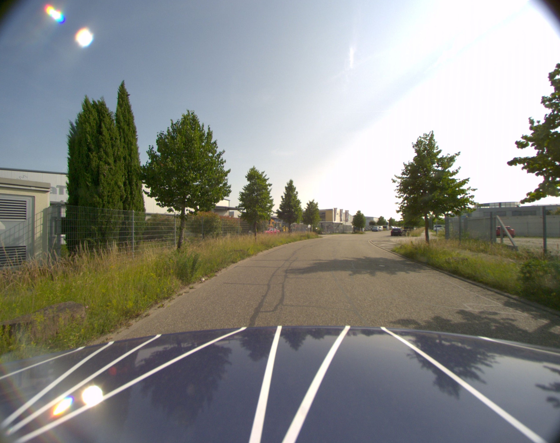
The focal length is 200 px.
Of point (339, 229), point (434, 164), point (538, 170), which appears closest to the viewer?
point (538, 170)

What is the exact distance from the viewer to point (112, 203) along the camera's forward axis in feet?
25.5

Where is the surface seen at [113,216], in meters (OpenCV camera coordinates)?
(-6.42, -0.18, 7.77)

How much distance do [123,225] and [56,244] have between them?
3.03 m

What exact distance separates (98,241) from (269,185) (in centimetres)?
1003

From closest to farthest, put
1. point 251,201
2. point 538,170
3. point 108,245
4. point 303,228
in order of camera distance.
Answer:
1. point 538,170
2. point 108,245
3. point 251,201
4. point 303,228

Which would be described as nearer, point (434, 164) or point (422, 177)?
point (434, 164)

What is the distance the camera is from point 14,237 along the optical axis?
610cm

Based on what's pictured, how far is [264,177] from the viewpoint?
14657mm

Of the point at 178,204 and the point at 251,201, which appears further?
the point at 251,201

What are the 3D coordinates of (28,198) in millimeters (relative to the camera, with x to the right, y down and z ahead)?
(-7667, -693, 6171)

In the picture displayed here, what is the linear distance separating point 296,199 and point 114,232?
16497 mm

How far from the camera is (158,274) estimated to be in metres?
5.10

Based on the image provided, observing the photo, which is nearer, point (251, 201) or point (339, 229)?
point (251, 201)

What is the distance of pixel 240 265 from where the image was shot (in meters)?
8.67

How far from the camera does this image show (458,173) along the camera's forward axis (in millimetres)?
7977

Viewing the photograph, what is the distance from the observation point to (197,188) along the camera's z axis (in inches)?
266

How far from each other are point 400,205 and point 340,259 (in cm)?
395

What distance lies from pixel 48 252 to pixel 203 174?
5.44m

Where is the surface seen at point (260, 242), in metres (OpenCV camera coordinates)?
(-1.29, 1.44, 13.48)

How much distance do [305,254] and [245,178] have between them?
22.3 feet

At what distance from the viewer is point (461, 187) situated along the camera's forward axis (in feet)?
26.4

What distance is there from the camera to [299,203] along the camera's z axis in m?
21.7
